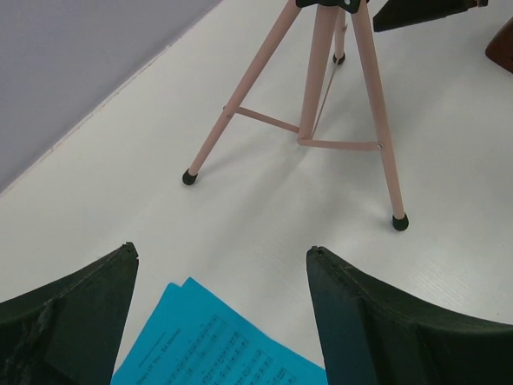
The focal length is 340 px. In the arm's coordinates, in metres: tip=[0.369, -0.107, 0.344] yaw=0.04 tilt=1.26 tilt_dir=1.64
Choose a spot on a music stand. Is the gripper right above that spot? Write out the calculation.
Music stand: pixel (331, 26)
Going straight down, the gripper lands at: (259, 319)
Gap right in the image ≈ 0.082 m
Gap up in the image ≈ 0.231 m
Image right, in the arm's axes = (cos(yaw), sin(yaw)) = (cos(0.04), sin(0.04)) = (0.999, 0.040)
Image up, in the arm's axes = (-sin(yaw), cos(yaw)) = (-0.040, 0.999)
Move = gap right × image right + gap up × image up = 0.082 × (0.999, 0.040) + 0.231 × (-0.040, 0.999) = (0.073, 0.234) m
New position = tip + move = (0.369, -0.107) + (0.073, 0.234) = (0.442, 0.127) m
Length of the move = √(0.073² + 0.234²) = 0.245 m
Lined up (within 0.02 m)? 0.245 ≥ 0.02, so no
